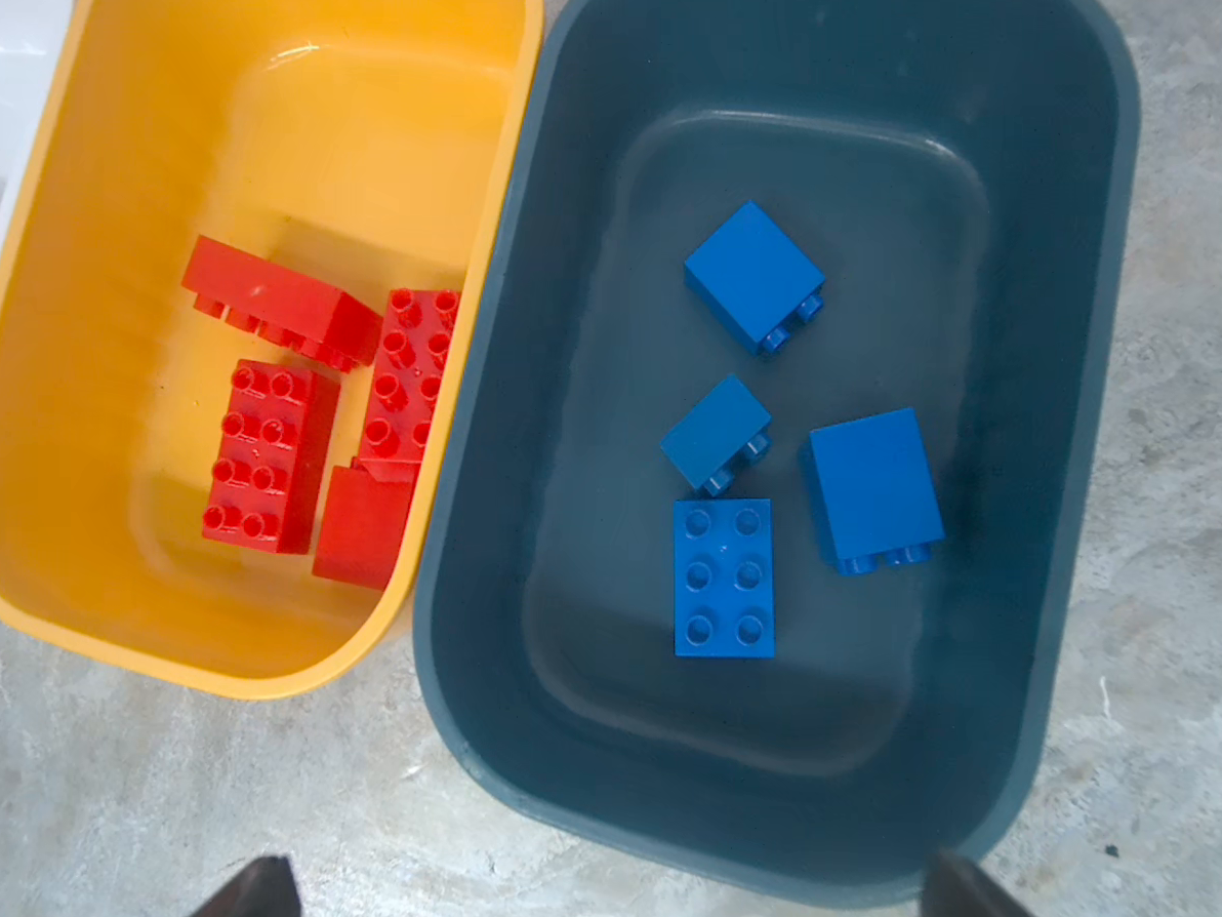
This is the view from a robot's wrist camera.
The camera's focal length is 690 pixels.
Operator: From the viewpoint of someone looking out from the camera, is the teal container located at x=883, y=81 on their left or right?
Robot: right
Operator: Suppose the image were accidentally flipped top-to-bottom. On which side of centre would the blue brick located at x=869, y=479 then be, right or left?
Robot: right
